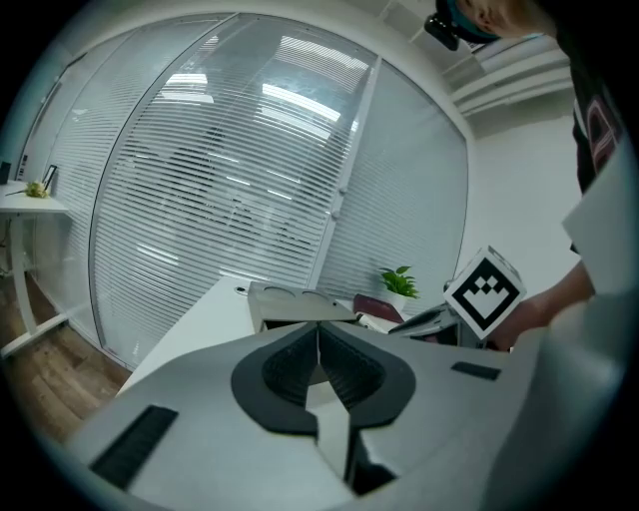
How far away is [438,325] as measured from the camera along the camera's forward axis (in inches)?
5.46

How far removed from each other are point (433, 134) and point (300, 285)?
4.289 ft

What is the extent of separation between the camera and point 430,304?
85.7 cm

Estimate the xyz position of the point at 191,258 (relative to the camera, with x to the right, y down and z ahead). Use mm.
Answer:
(-445, 18, 433)

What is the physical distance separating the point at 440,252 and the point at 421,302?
0.353 metres

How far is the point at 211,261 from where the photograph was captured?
45.9cm

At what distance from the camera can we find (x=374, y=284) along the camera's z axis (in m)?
0.686

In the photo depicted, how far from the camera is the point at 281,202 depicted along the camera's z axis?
1.681ft

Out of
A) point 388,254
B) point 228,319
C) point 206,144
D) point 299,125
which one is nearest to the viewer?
point 228,319

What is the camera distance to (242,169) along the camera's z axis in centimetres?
45.3

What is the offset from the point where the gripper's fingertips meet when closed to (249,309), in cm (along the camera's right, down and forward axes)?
(-16.9, 7.7, 20.9)

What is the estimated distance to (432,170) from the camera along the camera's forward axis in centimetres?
73.6

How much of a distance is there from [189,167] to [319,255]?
1.918 feet

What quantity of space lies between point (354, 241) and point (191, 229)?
62.6 cm

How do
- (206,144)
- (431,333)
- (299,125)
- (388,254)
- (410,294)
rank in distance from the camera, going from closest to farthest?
(431,333)
(206,144)
(299,125)
(410,294)
(388,254)

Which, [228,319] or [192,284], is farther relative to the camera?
[192,284]

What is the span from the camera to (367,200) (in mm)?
621

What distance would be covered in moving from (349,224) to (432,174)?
2.298 feet

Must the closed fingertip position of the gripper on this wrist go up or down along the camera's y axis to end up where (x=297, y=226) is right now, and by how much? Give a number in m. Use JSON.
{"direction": "up", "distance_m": 0.155}

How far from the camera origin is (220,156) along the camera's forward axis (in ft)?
1.367

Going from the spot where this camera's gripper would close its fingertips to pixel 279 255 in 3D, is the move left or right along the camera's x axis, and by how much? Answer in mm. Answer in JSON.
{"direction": "left", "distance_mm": 152}

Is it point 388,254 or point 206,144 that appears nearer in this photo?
point 206,144

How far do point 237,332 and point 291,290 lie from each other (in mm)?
187

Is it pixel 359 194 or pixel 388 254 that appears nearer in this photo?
pixel 359 194

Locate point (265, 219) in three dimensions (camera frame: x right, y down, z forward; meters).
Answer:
(-0.188, -0.122, 0.503)

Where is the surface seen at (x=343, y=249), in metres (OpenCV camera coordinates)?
(0.104, -0.020, 0.614)

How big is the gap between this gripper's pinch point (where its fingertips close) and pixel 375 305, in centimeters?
45.7
